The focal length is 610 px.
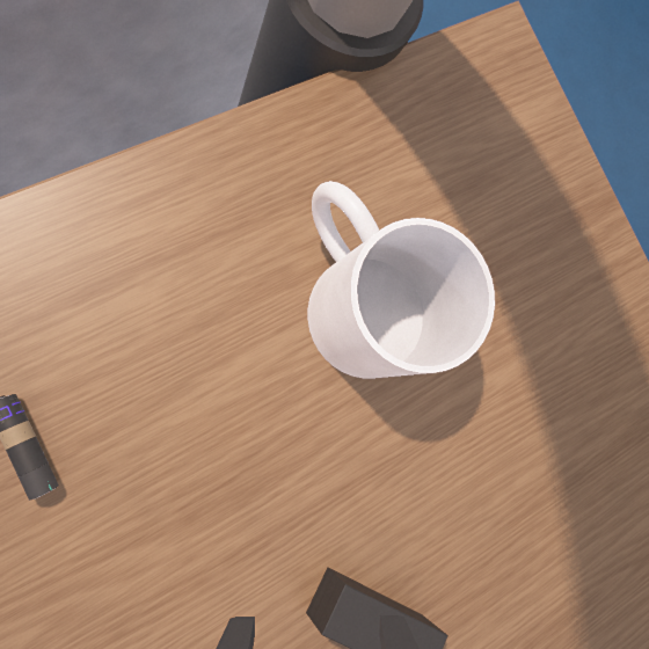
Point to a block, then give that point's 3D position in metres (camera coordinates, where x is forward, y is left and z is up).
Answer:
[358,614], at (0.302, -0.017, -0.144)

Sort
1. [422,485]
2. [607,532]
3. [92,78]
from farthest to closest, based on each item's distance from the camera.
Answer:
[92,78], [607,532], [422,485]

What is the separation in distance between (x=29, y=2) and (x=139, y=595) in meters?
0.493

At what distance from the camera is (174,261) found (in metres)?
0.331

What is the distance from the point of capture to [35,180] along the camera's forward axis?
33.99 inches

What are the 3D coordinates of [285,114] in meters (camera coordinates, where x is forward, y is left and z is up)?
(0.359, 0.023, 0.124)

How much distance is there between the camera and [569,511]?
14.94 inches

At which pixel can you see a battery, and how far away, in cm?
(24, 449), 28.8 cm

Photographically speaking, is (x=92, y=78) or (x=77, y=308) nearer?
(x=77, y=308)

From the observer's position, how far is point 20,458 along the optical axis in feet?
0.942

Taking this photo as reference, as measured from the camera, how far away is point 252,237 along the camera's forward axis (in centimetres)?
34.5

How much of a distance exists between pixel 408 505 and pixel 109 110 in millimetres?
653

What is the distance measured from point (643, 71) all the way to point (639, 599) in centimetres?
167.0

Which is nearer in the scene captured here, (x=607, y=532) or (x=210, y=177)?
(x=210, y=177)

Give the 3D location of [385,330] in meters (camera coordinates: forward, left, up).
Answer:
(0.356, -0.036, -0.004)

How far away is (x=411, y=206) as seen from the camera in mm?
374

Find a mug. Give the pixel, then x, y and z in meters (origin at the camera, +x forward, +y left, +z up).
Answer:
(399, 293), at (0.361, -0.044, 0.018)

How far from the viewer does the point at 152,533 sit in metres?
0.312

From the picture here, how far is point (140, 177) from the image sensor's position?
332mm

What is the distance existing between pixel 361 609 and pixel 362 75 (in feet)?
0.996
